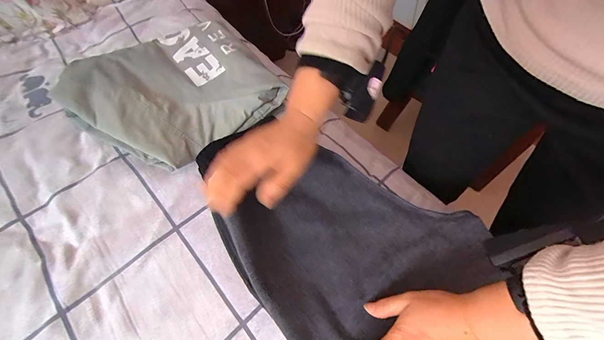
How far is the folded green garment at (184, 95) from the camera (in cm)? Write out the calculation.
Opposite edges: (81, 127), (272, 71)
Real size ≈ 33.6 cm
Size in the image = √((272 − 81)² + (127 − 71)²) = 199 px
Focal length ≈ 290 px
Distance from the camera = focal length × real size ÷ size in the image = 290 × 33.6 ÷ 199 = 49.0 cm
